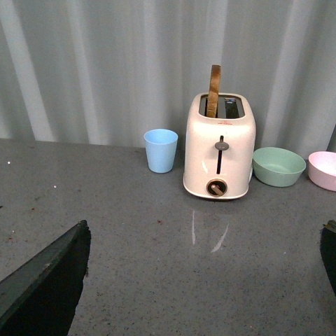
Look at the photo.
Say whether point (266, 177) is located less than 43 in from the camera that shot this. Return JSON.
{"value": true}
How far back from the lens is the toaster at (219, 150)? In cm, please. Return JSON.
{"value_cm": 46.8}
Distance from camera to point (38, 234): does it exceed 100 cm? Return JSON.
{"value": false}
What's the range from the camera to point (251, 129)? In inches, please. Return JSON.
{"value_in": 19.5}
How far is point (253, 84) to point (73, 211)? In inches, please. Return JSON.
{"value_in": 19.6}
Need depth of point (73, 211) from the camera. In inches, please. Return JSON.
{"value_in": 21.3}
